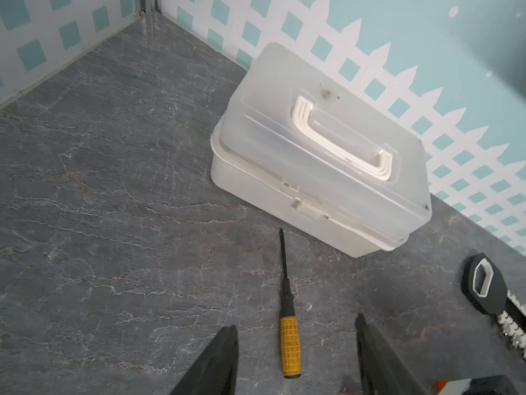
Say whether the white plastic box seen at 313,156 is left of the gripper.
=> No.
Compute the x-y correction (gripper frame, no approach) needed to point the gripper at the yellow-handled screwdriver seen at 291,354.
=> 0.1 inches left, then 6.1 inches down.
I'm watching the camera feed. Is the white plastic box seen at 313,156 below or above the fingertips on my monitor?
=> Above.
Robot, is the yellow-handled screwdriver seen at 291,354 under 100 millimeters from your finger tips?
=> No.
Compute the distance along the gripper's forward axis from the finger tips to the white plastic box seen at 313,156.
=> About 6.8 inches.
